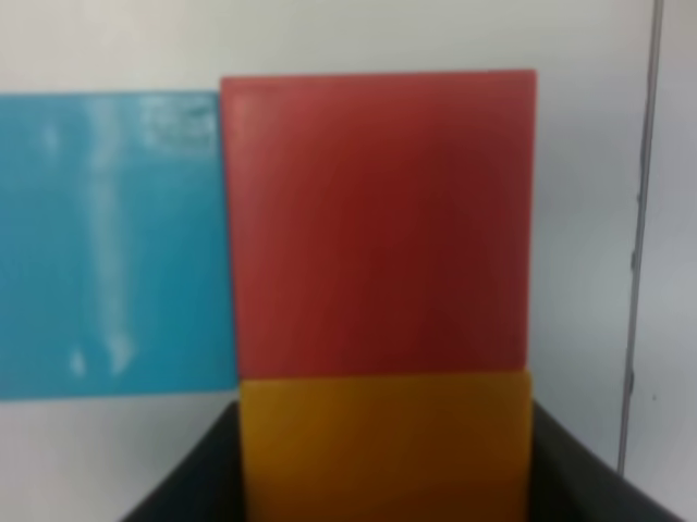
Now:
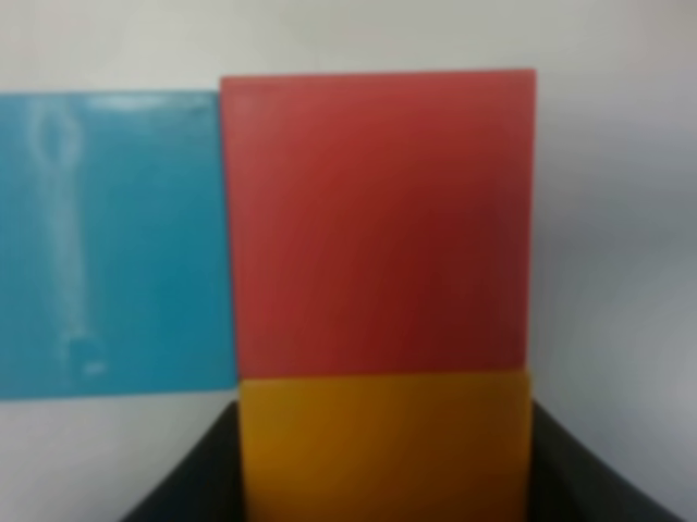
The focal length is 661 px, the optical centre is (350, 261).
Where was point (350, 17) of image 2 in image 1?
[298, 47]
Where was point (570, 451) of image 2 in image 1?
on the gripper
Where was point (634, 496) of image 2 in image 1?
on the gripper
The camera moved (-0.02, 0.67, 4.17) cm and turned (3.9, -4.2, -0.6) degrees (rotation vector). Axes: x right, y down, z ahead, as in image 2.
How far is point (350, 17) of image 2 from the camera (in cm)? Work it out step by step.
In image 1: (298, 47)
Lens distortion: small
With the camera's turn undone = (298, 47) rotated by (-3.9, 4.2, 0.6) degrees = (349, 96)
Parallax in y = 96 − 17 = 79 px
Pixels from centre = 96 − 261 = -165 px
Depth = (focal length × move down − pixels from centre × move ahead) ÷ parallax = (661 × 0.67 − (-165) × 4.17) ÷ 79 = (442.87 − (-688.05)) ÷ 79 = 1130.92 ÷ 79 = 14.3 cm
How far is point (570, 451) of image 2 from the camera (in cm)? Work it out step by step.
In image 1: it moves with the camera, so can't triangulate
Depth by eye ≈ 10.8 cm
